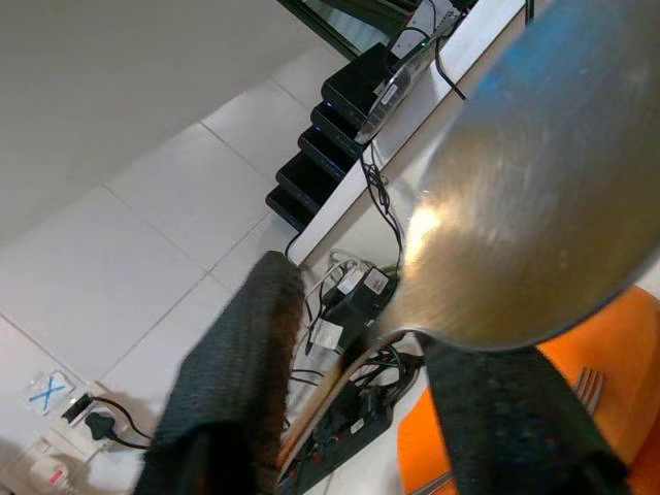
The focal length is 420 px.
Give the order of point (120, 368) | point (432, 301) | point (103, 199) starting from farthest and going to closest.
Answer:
1. point (103, 199)
2. point (120, 368)
3. point (432, 301)

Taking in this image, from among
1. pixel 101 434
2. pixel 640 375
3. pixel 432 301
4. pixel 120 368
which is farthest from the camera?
pixel 120 368

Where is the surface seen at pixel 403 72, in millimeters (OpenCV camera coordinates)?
(79, -185, 444)

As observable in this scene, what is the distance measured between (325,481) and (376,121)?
0.48 metres

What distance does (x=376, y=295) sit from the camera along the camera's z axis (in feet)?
2.27

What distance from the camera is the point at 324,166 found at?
2.469 feet

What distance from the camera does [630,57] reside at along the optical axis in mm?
74

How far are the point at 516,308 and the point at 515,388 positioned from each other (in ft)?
0.05

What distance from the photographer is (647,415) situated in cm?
19.0

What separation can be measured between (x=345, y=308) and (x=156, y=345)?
359 mm

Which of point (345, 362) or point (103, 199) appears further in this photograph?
point (103, 199)

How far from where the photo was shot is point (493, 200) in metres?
0.09

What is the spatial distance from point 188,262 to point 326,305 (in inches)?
12.02

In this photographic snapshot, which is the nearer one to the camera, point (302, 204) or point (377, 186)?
point (377, 186)

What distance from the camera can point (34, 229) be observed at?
2.550 ft

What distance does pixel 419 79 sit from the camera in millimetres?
475

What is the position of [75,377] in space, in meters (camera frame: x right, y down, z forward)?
(-0.426, 0.224, 0.684)

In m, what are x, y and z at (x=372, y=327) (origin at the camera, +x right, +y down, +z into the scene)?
(0.011, 0.021, 0.105)

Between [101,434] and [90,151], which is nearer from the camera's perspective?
[101,434]

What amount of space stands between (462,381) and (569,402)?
0.055 ft

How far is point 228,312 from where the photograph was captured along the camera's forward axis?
75 millimetres

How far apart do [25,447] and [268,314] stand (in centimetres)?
76.6

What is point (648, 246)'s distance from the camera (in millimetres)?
65
